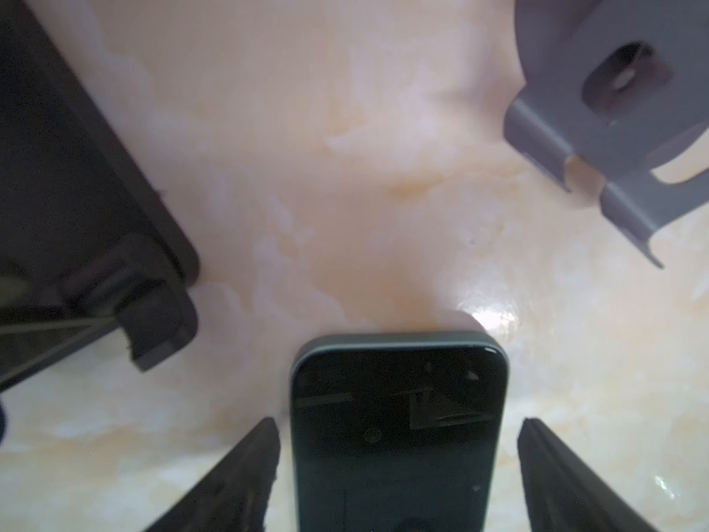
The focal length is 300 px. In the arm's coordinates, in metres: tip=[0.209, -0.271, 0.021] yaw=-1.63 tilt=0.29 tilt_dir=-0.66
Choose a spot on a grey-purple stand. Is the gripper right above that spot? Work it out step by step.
Grey-purple stand: at (674, 115)
Spot straight below the gripper: (392, 426)
Error right in the picture ≈ 0.059 m
Error up in the picture ≈ 0.086 m
Picture right, in the arm's axes = (cos(yaw), sin(yaw)) = (cos(-1.63), sin(-1.63)) = (-0.059, -0.998)
Picture up, in the arm's axes = (-sin(yaw), cos(yaw)) = (0.998, -0.059)
Move = error right * picture right + error up * picture up = 0.059 * (-0.059, -0.998) + 0.086 * (0.998, -0.059) = (0.082, -0.064) m
Target = tip + move = (0.209, -0.271) + (0.082, -0.064) = (0.291, -0.335) m
Distance to move = sqrt(0.082^2 + (-0.064)^2) = 0.104 m
Lined up (within 0.02 m)? 0.104 >= 0.02, so no
